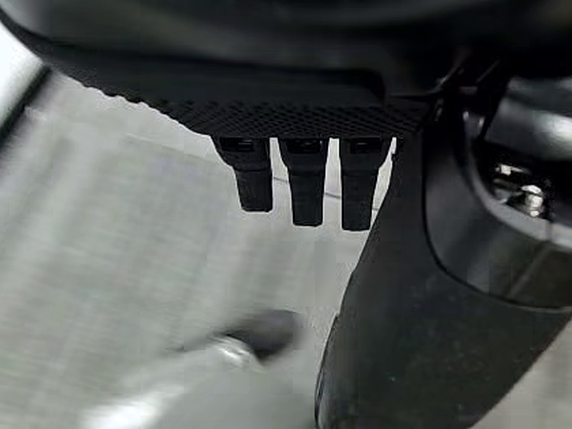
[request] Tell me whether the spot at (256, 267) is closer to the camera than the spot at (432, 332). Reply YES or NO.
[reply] NO
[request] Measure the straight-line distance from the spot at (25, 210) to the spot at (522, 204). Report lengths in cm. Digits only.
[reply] 69.1
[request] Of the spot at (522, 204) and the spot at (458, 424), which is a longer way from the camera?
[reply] spot at (458, 424)
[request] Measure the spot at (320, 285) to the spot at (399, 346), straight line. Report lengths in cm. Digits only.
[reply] 52.3
